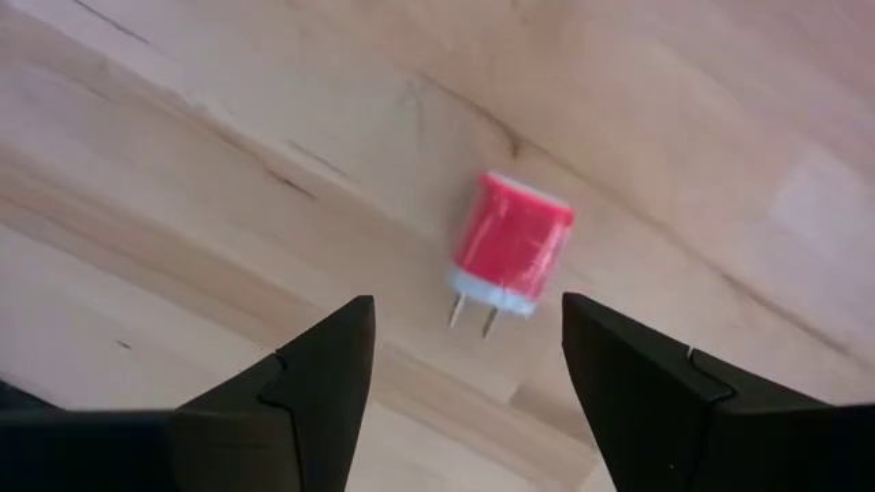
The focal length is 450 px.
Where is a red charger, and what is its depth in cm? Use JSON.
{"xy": [521, 223], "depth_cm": 13.2}
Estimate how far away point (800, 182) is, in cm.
15.1
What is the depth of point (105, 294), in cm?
17.6
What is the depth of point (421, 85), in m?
0.148
